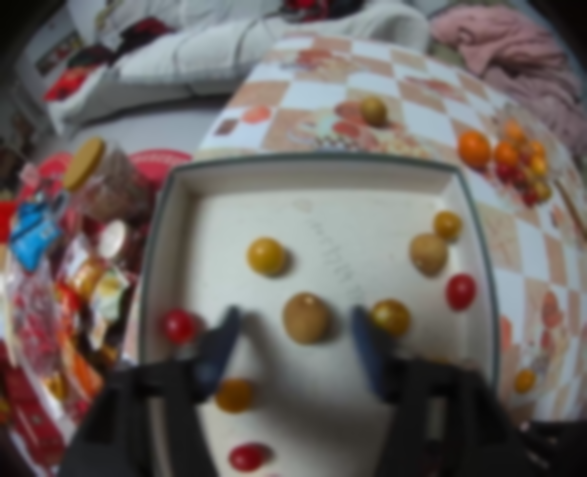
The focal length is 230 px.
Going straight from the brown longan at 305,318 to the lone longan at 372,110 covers 7.3 in.
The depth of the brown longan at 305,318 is 4.3 in.
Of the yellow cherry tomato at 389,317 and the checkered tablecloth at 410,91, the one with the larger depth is the checkered tablecloth.
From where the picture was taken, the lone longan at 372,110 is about 6.7 in away.
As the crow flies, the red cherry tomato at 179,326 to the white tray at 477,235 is 7.7 in.
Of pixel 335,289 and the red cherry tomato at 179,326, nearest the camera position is the red cherry tomato at 179,326.
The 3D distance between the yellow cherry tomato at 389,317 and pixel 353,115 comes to 7.5 in.
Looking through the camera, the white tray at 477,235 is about 4.6 in away.
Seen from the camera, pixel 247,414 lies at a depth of 4.3 in.
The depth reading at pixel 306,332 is 4.2 in.
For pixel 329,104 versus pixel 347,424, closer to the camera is pixel 347,424.
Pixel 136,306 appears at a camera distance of 5.5 in.
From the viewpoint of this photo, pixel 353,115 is 7.6 in away.
